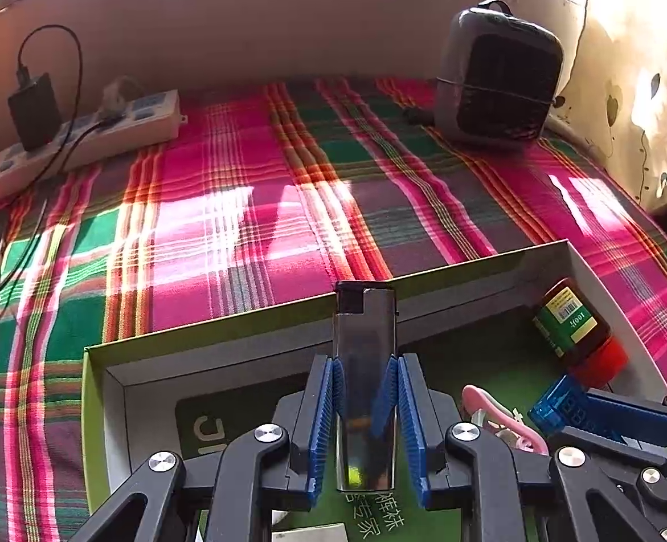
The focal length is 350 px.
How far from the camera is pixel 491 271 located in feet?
0.524

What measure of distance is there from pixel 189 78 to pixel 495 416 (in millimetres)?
443

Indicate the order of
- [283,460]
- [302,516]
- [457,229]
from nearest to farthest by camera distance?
[283,460], [302,516], [457,229]

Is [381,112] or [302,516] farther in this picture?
[381,112]

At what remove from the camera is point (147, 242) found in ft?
0.644

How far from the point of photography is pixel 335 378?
11.7cm

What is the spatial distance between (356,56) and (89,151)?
33.0cm

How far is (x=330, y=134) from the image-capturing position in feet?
0.974

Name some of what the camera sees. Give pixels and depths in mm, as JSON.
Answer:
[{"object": "green-lined box", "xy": [226, 346], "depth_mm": 135}, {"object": "shiny metal lighter", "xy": [365, 337], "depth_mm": 123}, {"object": "white power strip", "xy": [89, 138], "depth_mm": 246}, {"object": "bottle", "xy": [573, 326], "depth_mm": 139}, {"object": "grey heater", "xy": [499, 76], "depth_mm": 246}, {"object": "clip", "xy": [499, 414], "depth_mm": 121}]

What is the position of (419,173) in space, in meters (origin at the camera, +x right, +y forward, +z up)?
(0.067, 0.264, 0.077)

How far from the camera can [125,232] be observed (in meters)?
0.201

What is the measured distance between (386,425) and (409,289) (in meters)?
0.060

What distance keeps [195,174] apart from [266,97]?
161 millimetres

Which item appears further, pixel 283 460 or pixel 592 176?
pixel 592 176

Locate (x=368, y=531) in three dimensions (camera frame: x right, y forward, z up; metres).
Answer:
(0.011, 0.106, -0.098)

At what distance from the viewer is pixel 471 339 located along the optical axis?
164 mm

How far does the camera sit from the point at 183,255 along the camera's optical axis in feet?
0.628

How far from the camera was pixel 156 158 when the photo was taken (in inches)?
10.29
